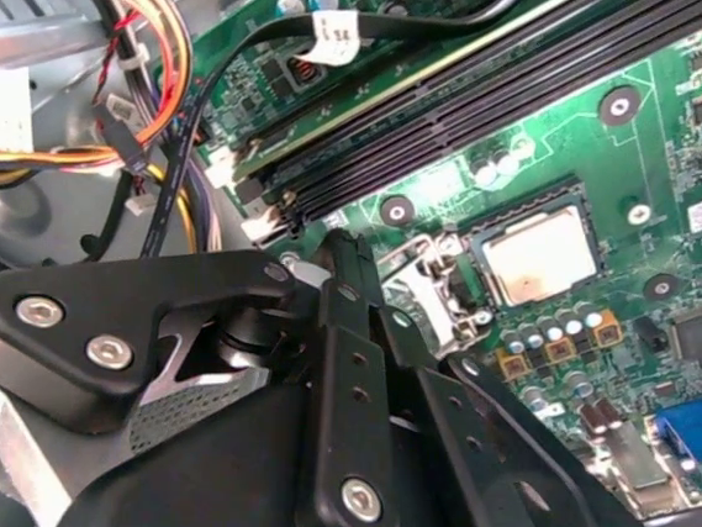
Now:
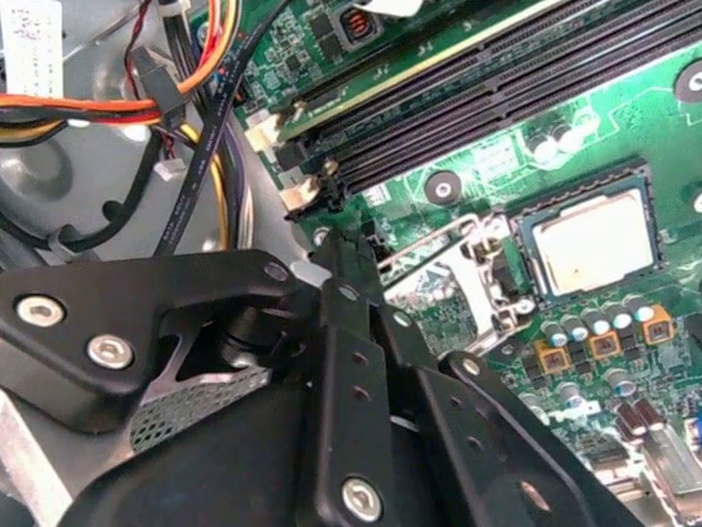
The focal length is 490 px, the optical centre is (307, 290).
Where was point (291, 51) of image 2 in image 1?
[246, 93]
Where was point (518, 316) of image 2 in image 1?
[477, 327]
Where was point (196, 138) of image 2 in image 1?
[162, 177]
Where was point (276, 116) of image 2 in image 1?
[235, 154]
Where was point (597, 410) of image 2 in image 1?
[561, 411]
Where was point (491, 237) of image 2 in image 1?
[445, 254]
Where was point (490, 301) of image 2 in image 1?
[449, 314]
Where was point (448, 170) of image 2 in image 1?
[400, 195]
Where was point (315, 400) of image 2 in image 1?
on the gripper
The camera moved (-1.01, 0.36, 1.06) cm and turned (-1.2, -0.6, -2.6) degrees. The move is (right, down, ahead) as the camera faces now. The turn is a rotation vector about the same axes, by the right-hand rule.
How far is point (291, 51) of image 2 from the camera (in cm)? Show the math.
Same point in image 1: (246, 93)
Lens distortion: small
Corrected for the turn = (246, 93) rotated by (1.2, 0.6, 2.6) degrees = (260, 79)
Shift in x = 260 - 291 = -31 px
Pixels from centre = 260 - 307 = -47 px
Depth = (focal length * move right - pixels from centre * move ahead) / shift = (490 * (-1.01) - (-47) * 1.06) / (-31) = (-494.9 - (-49.82)) / (-31) = -445.08 / (-31) = 14.4 cm
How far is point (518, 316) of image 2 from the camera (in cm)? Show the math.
Same point in image 1: (477, 327)
Lens distortion: small
Corrected for the turn = (477, 327) rotated by (1.2, 0.6, 2.6) degrees = (481, 325)
Shift in x = 481 - 518 = -37 px
Pixels from centre = 481 - 307 = 174 px
Depth = (focal length * move right - pixels from centre * move ahead) / shift = (490 * (-1.01) - 174 * 1.06) / (-37) = (-494.9 - 184.44) / (-37) = -679.34 / (-37) = 18.4 cm
